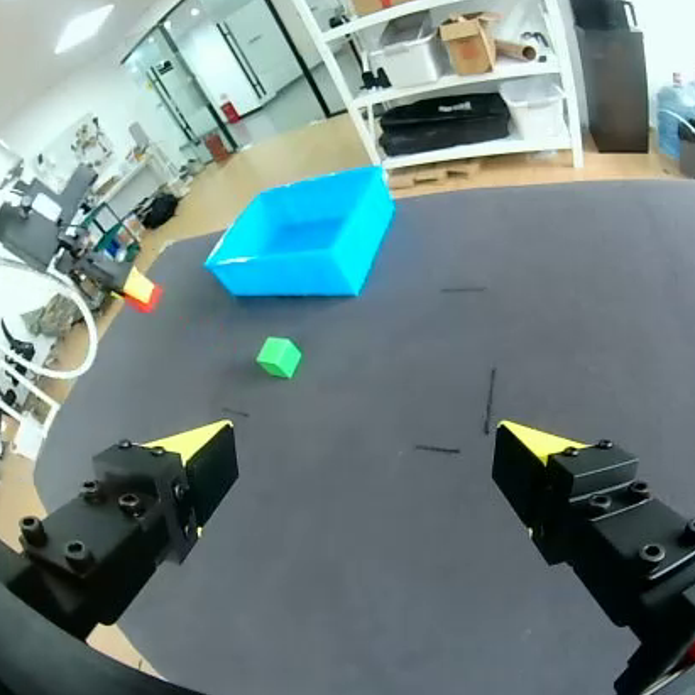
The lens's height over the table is twenty-seven centimetres.
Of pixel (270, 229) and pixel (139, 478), pixel (139, 478) is higher.
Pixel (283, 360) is two centimetres above the table.
